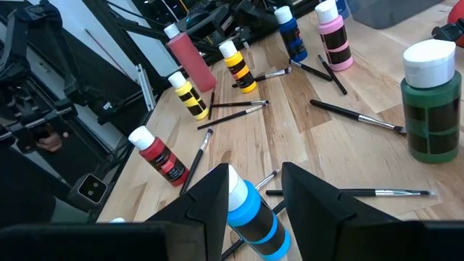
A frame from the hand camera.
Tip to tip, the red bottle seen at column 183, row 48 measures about 165 millimetres.
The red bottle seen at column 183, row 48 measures 48 millimetres across.
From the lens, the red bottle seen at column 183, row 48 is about 517 millimetres away.
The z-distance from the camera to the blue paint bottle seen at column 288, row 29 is 411 millimetres.
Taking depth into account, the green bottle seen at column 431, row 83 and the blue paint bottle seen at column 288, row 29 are 296 millimetres apart.
